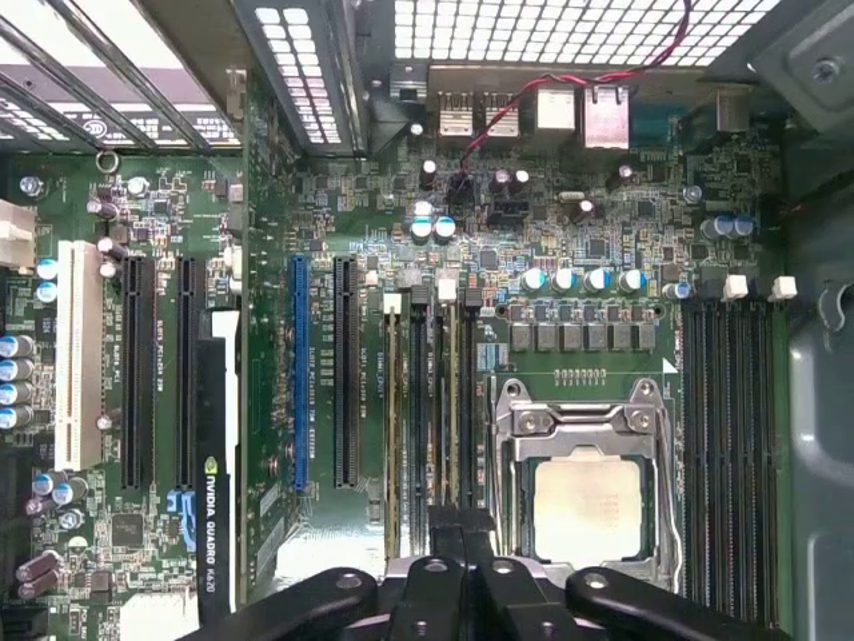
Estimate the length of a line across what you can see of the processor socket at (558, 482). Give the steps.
Actual size ≈ 7.2 cm
Opposite edges: (496, 482), (674, 484)
Size in the image = √((674 - 496)² + (484 - 482)²) = 178 px
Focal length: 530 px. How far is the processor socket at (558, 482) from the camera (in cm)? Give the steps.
Distance = focal length · actual size / size in the image = 530 · 7.2 / 178 = 21.4 cm
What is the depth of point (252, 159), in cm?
14.7
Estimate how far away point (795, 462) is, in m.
0.220
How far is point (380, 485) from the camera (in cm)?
21.3
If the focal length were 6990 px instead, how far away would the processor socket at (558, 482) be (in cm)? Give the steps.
Distance = focal length · actual size / size in the image = 6990 · 7.2 / 178 = 282.7 cm
